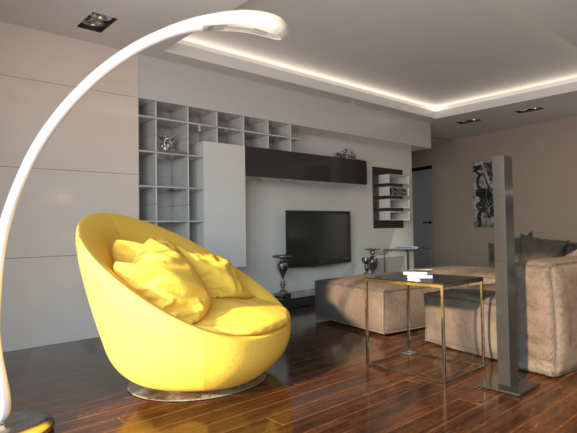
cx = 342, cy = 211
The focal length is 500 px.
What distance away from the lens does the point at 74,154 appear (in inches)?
161

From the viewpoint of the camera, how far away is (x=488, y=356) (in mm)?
3278

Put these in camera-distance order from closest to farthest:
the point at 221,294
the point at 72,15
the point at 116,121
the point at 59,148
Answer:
the point at 221,294, the point at 72,15, the point at 59,148, the point at 116,121

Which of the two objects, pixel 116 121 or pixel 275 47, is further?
pixel 275 47

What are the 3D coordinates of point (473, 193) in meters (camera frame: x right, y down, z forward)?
(2.35, -0.32, 8.95)

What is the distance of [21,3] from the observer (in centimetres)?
349

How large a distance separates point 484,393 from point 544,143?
6.08 meters

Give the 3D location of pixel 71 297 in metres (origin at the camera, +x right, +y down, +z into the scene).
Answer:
(-2.21, 0.70, 4.04)

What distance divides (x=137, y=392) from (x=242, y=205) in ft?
8.99

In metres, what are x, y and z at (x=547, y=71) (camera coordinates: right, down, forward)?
(2.42, -1.65, 5.86)

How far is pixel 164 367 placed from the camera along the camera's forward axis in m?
2.29

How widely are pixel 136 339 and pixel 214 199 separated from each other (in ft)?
9.35

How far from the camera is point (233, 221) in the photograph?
515cm

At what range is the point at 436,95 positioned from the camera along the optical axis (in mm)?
6841

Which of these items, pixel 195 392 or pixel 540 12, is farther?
pixel 540 12

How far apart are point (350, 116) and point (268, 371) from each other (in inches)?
160

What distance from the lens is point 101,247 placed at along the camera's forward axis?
2.65 meters

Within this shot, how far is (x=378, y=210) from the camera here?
7336 millimetres

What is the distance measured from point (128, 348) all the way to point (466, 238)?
24.6 ft

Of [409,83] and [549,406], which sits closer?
[549,406]

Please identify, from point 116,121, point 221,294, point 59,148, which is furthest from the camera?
point 116,121

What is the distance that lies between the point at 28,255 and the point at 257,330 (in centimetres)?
237

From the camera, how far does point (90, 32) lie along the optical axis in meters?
4.01
